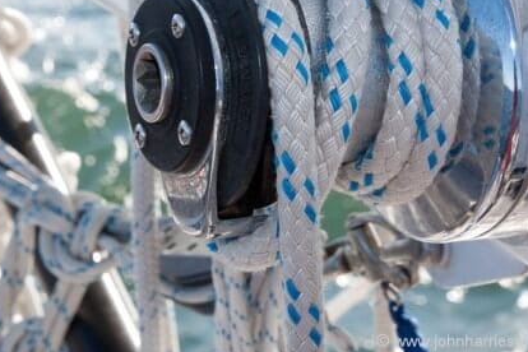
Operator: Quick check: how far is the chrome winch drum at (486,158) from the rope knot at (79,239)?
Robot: ~45 cm.
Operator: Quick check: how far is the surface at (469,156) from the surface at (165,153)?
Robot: ~11 cm.
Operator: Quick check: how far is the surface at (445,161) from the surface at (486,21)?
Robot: ~6 cm.
